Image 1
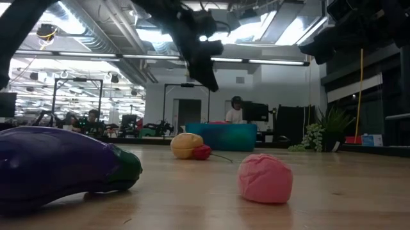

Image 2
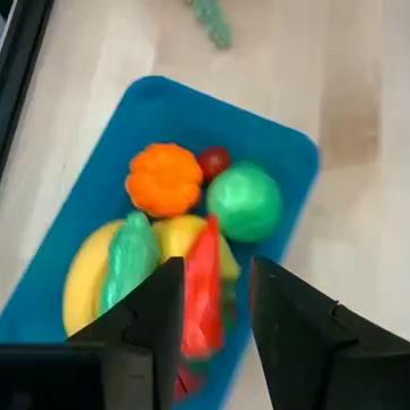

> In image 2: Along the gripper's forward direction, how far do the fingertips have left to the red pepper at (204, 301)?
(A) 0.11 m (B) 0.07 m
(B)
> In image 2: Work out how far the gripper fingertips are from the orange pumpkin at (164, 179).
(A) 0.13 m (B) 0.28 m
(A)
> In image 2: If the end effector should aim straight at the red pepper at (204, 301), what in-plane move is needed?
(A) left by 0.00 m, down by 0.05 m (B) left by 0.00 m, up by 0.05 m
(A)
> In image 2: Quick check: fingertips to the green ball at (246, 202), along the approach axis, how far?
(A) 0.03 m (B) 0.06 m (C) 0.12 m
(C)
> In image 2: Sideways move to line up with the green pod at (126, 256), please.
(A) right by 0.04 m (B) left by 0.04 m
(B)
